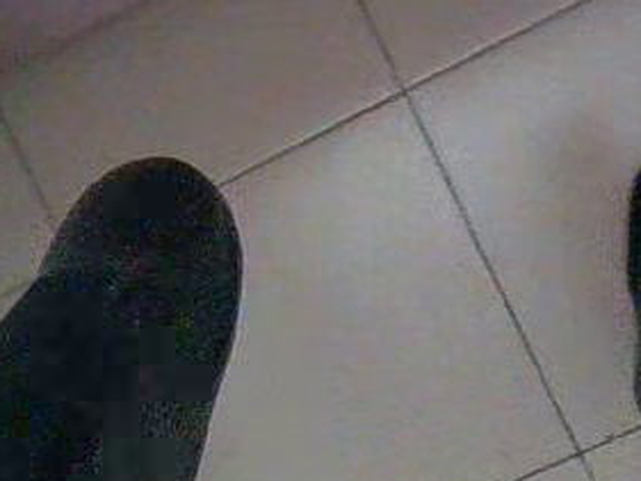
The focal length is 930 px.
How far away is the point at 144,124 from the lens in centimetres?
69.9

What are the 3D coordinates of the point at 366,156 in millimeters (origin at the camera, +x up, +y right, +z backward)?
(60, 34, -659)

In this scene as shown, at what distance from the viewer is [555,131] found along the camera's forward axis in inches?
24.32

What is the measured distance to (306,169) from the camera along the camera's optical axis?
0.672 metres

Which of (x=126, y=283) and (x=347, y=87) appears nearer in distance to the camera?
(x=126, y=283)

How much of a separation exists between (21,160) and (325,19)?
10.05 inches

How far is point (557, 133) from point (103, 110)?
333 millimetres

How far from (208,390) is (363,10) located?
57.7 cm

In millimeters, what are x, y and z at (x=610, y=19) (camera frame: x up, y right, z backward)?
(150, 196, -596)

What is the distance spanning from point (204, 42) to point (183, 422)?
617 millimetres

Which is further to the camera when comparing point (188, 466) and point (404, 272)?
point (404, 272)

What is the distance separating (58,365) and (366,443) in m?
0.636

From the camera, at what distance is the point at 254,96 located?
2.213 feet

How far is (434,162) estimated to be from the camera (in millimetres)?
646

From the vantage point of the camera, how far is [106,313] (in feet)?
0.250

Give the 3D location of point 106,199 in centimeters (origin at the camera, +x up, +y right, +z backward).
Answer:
(0.4, -2.0, -9.3)

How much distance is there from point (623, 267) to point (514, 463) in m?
0.163

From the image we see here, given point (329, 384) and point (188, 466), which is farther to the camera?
point (329, 384)

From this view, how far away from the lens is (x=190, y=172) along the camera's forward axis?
0.102 m

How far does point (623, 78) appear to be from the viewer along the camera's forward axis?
0.599 m

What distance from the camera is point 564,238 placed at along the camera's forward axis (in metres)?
0.627
